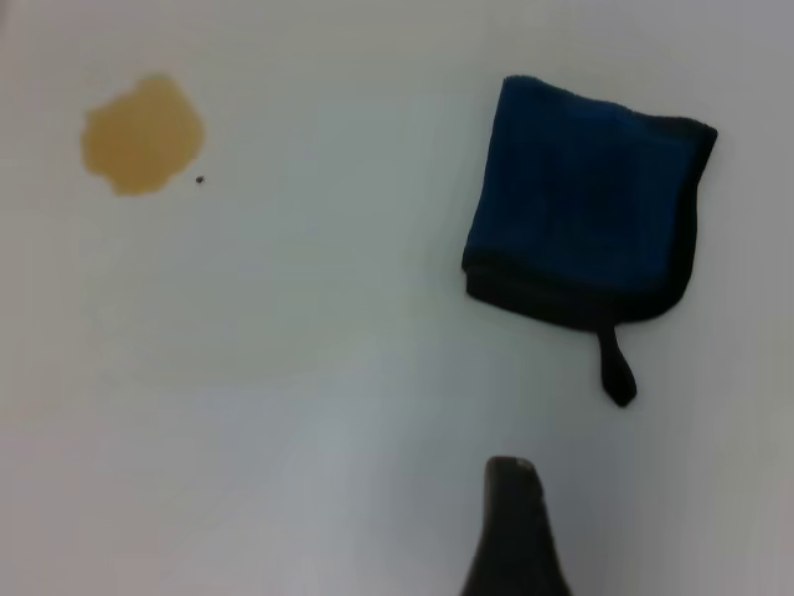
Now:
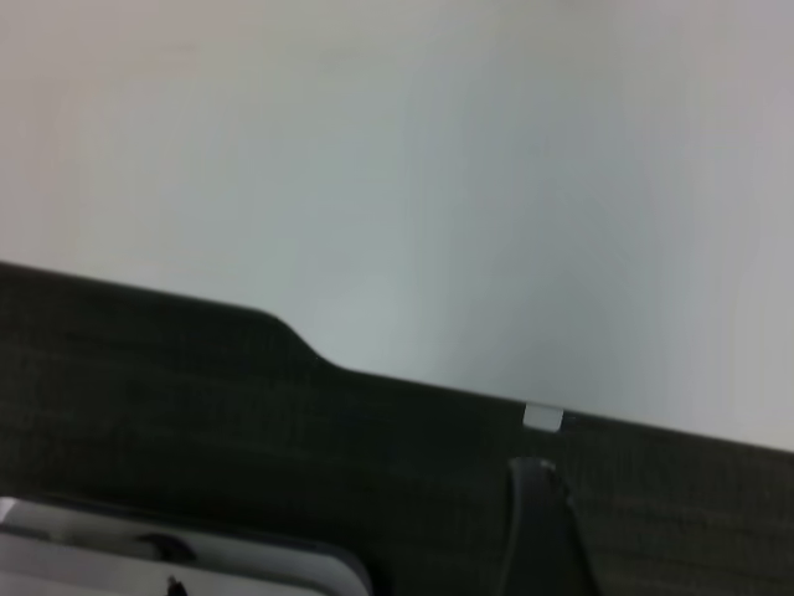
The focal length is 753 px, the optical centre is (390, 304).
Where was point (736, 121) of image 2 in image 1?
[793, 486]
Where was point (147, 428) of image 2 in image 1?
out of view
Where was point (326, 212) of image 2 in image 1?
[278, 578]
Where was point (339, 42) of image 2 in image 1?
[309, 354]
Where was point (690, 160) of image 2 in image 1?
[737, 536]
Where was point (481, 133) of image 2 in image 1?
[478, 481]
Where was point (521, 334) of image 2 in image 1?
out of view
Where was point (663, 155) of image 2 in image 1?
[703, 527]
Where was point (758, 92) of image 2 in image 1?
out of view
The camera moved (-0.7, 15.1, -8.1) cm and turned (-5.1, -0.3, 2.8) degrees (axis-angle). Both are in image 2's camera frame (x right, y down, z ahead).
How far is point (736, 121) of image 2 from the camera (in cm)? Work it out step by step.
In image 1: (793, 486)
Lens distortion: small
Corrected for the turn = (793, 486) rotated by (5.1, 0.3, -2.8) degrees = (798, 397)
Disparity in y = 397 − 121 = 276 px
Pixels from centre = 397 − 304 = 93 px
Depth = (focal length × move down − pixels from centre × move ahead) ÷ disparity = (753 × 15.1 − 93 × (-8.1)) ÷ 276 = (11370.3 − (-753.3)) ÷ 276 = 12123.6 ÷ 276 = 43.9 cm
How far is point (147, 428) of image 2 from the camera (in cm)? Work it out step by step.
In image 1: out of view, so can't triangulate
Depth by eye ≈ 53.8 cm
